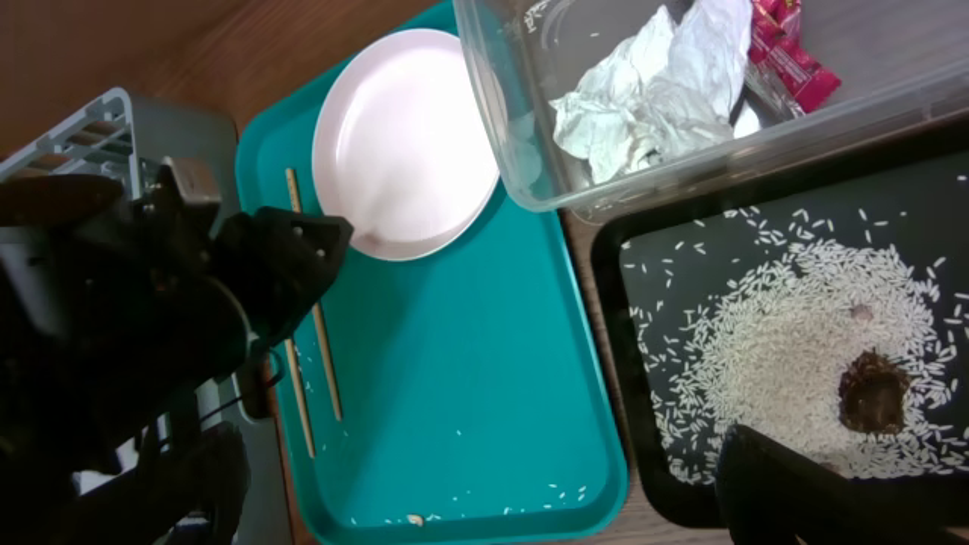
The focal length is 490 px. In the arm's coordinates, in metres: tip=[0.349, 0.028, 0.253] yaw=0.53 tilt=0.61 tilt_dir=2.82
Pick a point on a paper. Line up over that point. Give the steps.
Paper: pixel (644, 112)
Going straight down, the gripper lands at: (643, 331)
Offset right in the picture ~ 0.005 m
Offset up in the picture ~ 0.134 m
Picture right, in the arm's axes = (cos(yaw), sin(yaw)) = (cos(0.53), sin(0.53)) = (0.863, 0.506)
Picture up, in the arm's axes = (-sin(yaw), cos(yaw)) = (-0.506, 0.863)
Move = offset right * picture right + offset up * picture up = 0.005 * (0.863, 0.506) + 0.134 * (-0.506, 0.863) = (-0.063, 0.118) m
New position = tip + move = (0.349, 0.028) + (-0.063, 0.118) = (0.286, 0.146) m
Distance to move = sqrt((-0.063)**2 + 0.118**2) = 0.134 m
Already lined up (within 0.02 m)? 0.134 >= 0.02, so no
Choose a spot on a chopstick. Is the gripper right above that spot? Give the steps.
Chopstick: pixel (291, 173)
Going straight down, the gripper lands at: (643, 331)
Offset right in the picture ~ -0.321 m
Offset up in the picture ~ 0.135 m
Picture right, in the arm's axes = (cos(yaw), sin(yaw)) = (cos(0.53), sin(0.53)) = (0.863, 0.506)
Picture up, in the arm's axes = (-sin(yaw), cos(yaw)) = (-0.506, 0.863)
Move = offset right * picture right + offset up * picture up = -0.321 * (0.863, 0.506) + 0.135 * (-0.506, 0.863) = (-0.345, -0.046) m
New position = tip + move = (0.349, 0.028) + (-0.345, -0.046) = (0.004, -0.018) m
Distance to move = sqrt((-0.345)**2 + (-0.046)**2) = 0.348 m
Lined up (within 0.02 m)? 0.348 >= 0.02, so no
